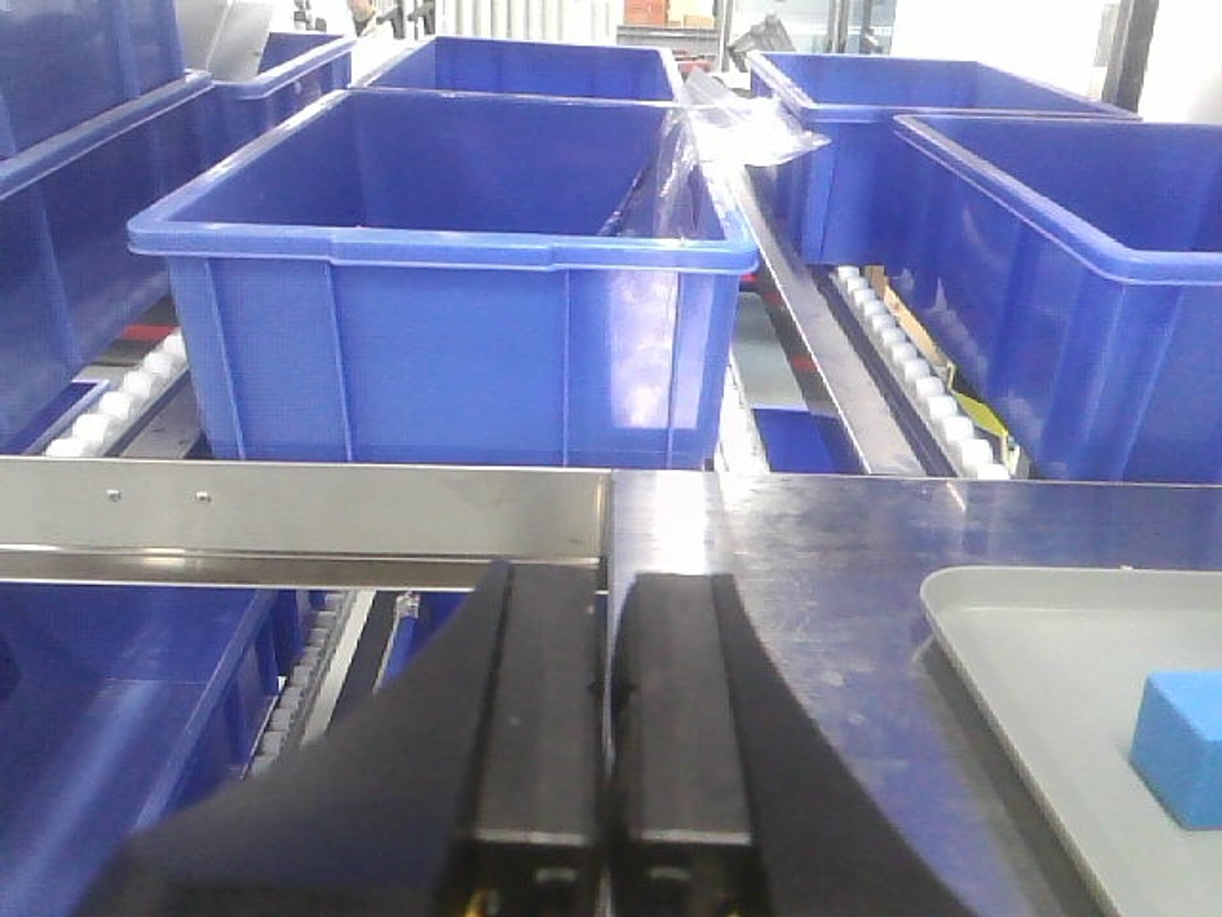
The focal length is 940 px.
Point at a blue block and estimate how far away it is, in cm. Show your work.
Location: (1180, 747)
Endpoints: (1175, 671), (1175, 820)
Apparent span = 820 − 671 = 149 px
True span ≈ 4.6 cm
Distance = focal length × true span ÷ apparent span = 940 × 4.6 ÷ 149 = 29.0 cm
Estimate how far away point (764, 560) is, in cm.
45.7
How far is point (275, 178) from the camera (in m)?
0.717
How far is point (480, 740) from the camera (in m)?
0.081
